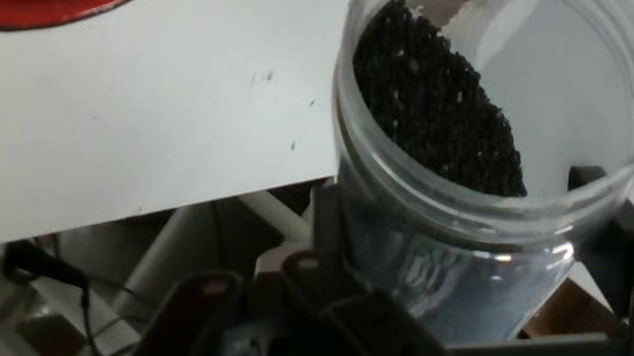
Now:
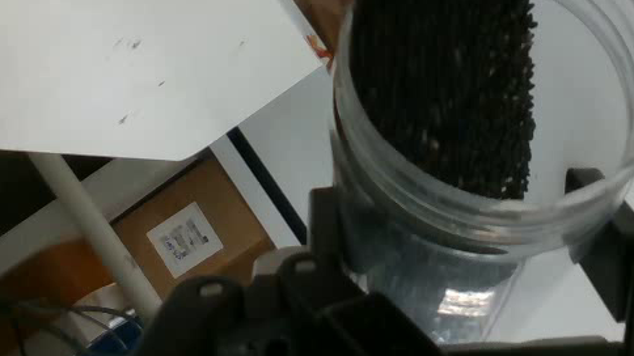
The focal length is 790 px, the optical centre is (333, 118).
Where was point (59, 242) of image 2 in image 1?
hidden
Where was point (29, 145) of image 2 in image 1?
[224, 192]
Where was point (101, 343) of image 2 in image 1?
hidden
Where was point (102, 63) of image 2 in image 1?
[248, 101]
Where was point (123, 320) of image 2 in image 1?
hidden
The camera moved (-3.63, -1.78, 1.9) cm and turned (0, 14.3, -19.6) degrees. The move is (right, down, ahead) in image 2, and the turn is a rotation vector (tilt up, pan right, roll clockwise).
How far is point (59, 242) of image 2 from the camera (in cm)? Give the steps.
Same point in image 1: hidden, so can't triangulate
Depth ≈ 127.5 cm
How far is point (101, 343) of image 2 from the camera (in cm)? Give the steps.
Same point in image 1: hidden, so can't triangulate
Depth ≈ 128.4 cm
